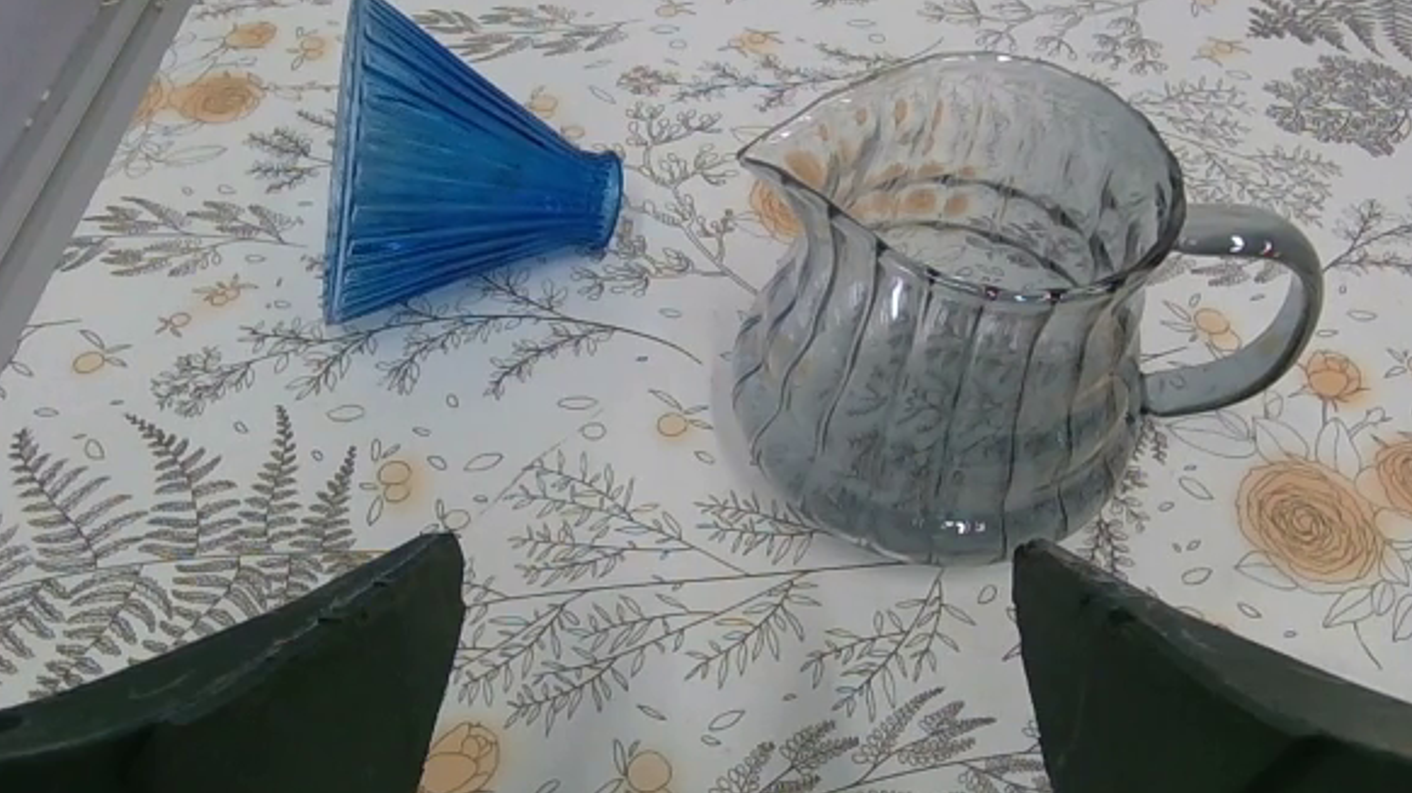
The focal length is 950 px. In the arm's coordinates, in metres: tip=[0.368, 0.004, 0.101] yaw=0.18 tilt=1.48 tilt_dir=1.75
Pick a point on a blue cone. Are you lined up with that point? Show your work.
Blue cone: at (452, 187)
Where the gripper would land if it went straight down: (729, 744)
Gap right in the picture ≈ -0.084 m
Gap up in the picture ≈ 0.147 m
Picture right, in the arm's axes = (cos(yaw), sin(yaw)) = (cos(0.18), sin(0.18)) = (0.984, 0.179)
Picture up, in the arm's axes = (-sin(yaw), cos(yaw)) = (-0.179, 0.984)
Move = gap right × picture right + gap up × picture up = -0.084 × (0.984, 0.179) + 0.147 × (-0.179, 0.984) = (-0.109, 0.130) m
New position = tip + move = (0.368, 0.004) + (-0.109, 0.130) = (0.259, 0.134) m
Length of the move = √((-0.109)² + 0.130²) = 0.170 m
Lined up (within 0.02 m)? 0.170 ≥ 0.02, so no
